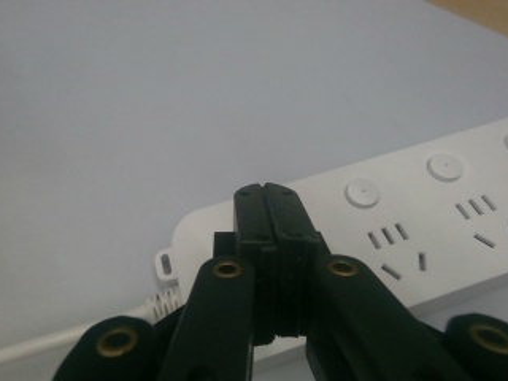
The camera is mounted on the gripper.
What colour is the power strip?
White
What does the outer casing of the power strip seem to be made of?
It seems to be made of smooth plastic.
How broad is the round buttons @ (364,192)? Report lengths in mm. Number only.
15
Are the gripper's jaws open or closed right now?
The gripper is closed, with its two fingertips pressed together.
